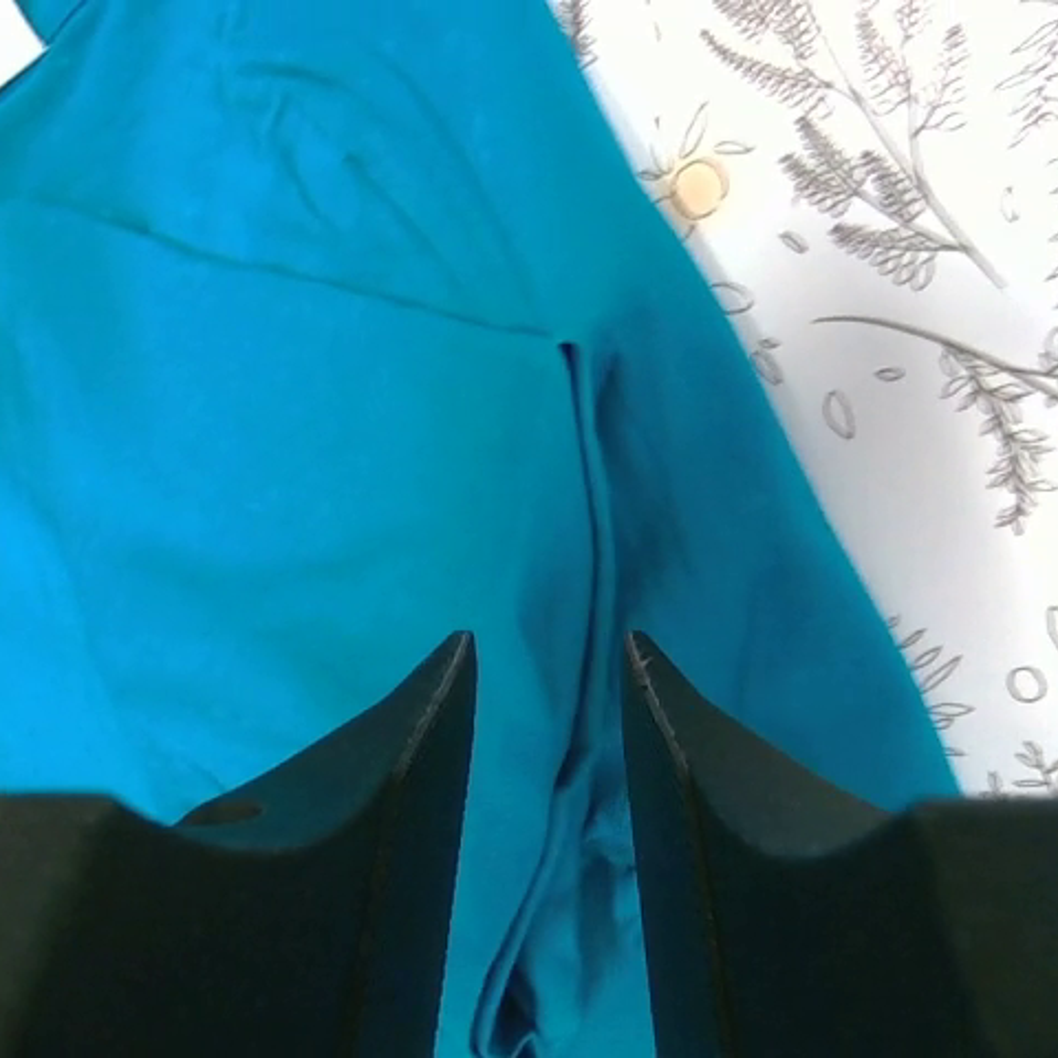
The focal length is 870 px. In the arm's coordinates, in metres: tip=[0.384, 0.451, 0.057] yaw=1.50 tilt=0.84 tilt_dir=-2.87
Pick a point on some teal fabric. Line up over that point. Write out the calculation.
Teal fabric: pixel (292, 351)
Where the gripper would land: (592, 623)
Error right in the image: about -0.071 m
Error up in the image: about 0.056 m
Image right, in the arm's axes = (cos(yaw), sin(yaw)) = (cos(1.50), sin(1.50)) = (0.071, 0.997)
Image up, in the arm's axes = (-sin(yaw), cos(yaw)) = (-0.997, 0.071)
Move = error right * image right + error up * image up = -0.071 * (0.071, 0.997) + 0.056 * (-0.997, 0.071) = (-0.061, -0.067) m
New position = tip + move = (0.384, 0.451) + (-0.061, -0.067) = (0.323, 0.384) m
Distance to move = sqrt((-0.061)^2 + (-0.067)^2) = 0.091 m
Already lined up (within 0.02 m)? 0.091 >= 0.02, so no
